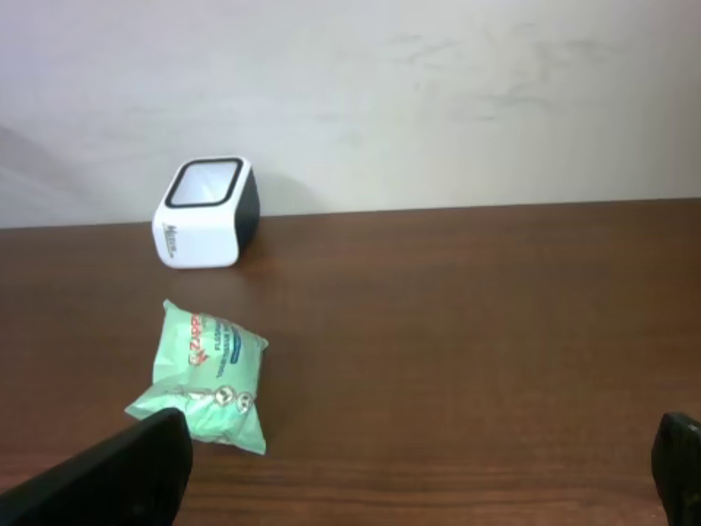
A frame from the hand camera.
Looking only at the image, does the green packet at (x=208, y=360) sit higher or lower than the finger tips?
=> higher
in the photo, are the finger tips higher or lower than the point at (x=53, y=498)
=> higher
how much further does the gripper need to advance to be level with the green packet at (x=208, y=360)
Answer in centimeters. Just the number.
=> 18.1
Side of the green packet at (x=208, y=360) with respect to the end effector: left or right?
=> left
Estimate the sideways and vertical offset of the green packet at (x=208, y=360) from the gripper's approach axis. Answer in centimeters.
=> 13.9 left / 11.6 down
